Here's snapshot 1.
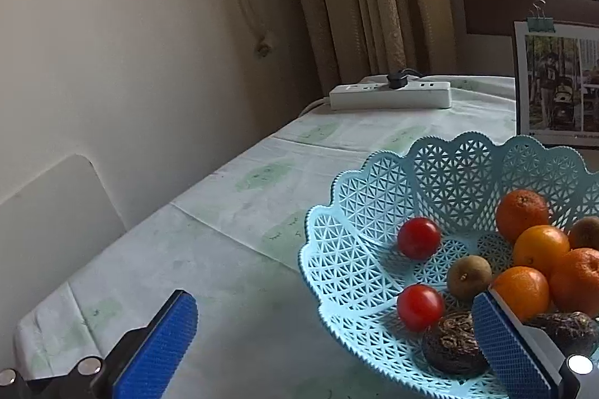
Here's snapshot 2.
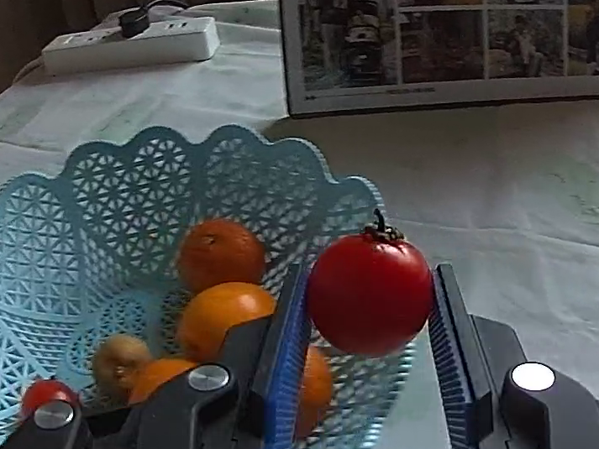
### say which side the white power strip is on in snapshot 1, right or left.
right

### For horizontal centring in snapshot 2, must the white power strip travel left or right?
right

